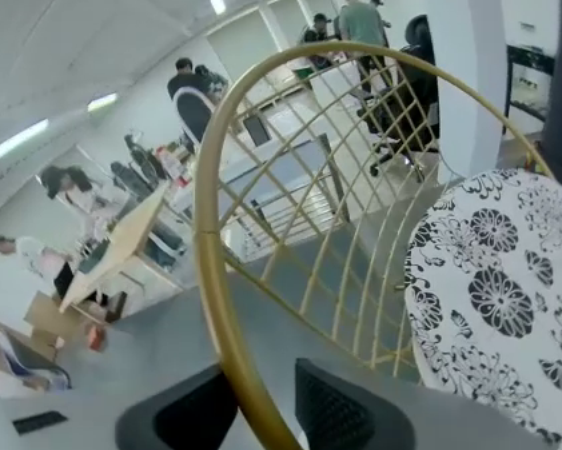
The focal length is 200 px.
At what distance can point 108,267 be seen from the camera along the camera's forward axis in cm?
94.7

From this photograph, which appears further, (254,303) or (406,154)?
(406,154)

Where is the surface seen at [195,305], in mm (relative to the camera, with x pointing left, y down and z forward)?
(501, 459, 1046)

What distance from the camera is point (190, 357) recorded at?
802 millimetres

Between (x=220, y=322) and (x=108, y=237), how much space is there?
4.964ft

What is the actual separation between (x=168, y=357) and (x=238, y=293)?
55.5 cm

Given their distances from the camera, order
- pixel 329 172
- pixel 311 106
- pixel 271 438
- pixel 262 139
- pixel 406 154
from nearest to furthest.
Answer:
pixel 271 438, pixel 262 139, pixel 329 172, pixel 406 154, pixel 311 106

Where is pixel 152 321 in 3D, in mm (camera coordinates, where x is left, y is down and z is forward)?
(881, 635, 1112)

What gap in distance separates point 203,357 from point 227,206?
71.9cm

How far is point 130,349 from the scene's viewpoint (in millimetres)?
1019

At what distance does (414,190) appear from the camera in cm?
131.7

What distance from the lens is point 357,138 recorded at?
7.172 feet

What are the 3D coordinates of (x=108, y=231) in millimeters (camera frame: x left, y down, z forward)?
(1128, 0, 1070)

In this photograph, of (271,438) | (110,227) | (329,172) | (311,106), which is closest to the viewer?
(271,438)

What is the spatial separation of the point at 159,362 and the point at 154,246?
56.56 inches

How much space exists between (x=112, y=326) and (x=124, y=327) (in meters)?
0.280

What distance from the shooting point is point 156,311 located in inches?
45.70

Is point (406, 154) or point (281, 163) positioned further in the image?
point (406, 154)

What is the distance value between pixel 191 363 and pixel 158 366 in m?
0.290

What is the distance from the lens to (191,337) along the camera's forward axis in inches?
35.05

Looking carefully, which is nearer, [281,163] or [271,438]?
[271,438]

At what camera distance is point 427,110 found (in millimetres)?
1032

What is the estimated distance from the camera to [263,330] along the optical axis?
29.74 inches
